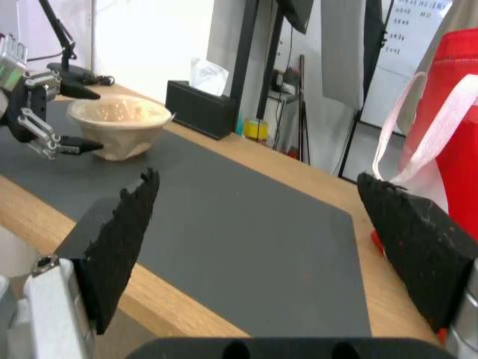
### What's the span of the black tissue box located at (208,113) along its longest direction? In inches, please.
9.7

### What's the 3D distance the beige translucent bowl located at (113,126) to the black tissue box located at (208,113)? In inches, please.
15.3

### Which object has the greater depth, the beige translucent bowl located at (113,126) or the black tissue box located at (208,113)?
black tissue box

